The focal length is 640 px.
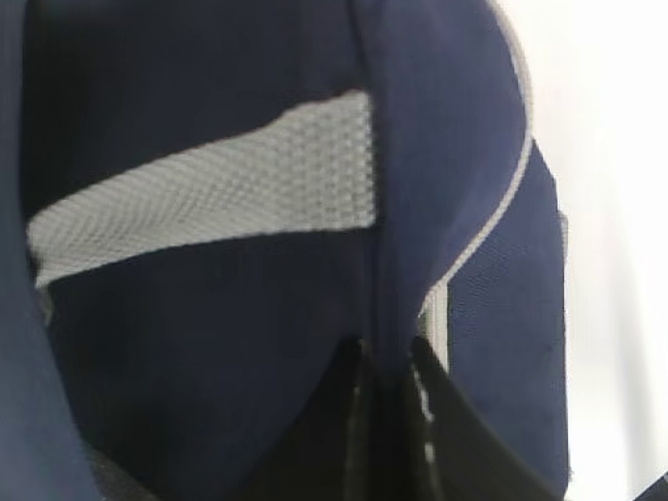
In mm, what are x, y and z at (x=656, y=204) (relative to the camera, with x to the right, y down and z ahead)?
(305, -43, 600)

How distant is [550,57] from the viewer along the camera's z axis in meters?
0.487

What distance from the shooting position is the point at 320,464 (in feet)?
0.258

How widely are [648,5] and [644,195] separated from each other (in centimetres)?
17.2

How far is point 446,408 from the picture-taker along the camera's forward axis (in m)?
0.091

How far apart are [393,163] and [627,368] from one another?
56.7cm

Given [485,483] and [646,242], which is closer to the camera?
[485,483]

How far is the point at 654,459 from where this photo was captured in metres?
0.626

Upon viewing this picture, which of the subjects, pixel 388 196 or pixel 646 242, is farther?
pixel 646 242

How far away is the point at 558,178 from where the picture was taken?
502 mm

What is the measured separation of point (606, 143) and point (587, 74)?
0.064 meters

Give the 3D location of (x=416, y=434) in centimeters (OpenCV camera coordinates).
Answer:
(1.1, 2.4, 8.5)

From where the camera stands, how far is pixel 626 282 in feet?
1.889

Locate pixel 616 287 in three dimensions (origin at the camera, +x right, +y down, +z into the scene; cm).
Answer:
(24.9, 3.2, 56.6)

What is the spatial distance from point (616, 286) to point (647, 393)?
0.122 meters

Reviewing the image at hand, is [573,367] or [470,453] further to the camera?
[573,367]

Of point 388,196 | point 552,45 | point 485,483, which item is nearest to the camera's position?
point 485,483

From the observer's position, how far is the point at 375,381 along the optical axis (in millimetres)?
100

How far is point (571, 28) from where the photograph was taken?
1.644ft

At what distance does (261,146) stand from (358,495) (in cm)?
5.0

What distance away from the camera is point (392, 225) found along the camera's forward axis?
96 millimetres

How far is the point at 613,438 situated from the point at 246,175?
22.56 inches

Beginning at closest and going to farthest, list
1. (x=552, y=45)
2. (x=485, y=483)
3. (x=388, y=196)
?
(x=485, y=483), (x=388, y=196), (x=552, y=45)
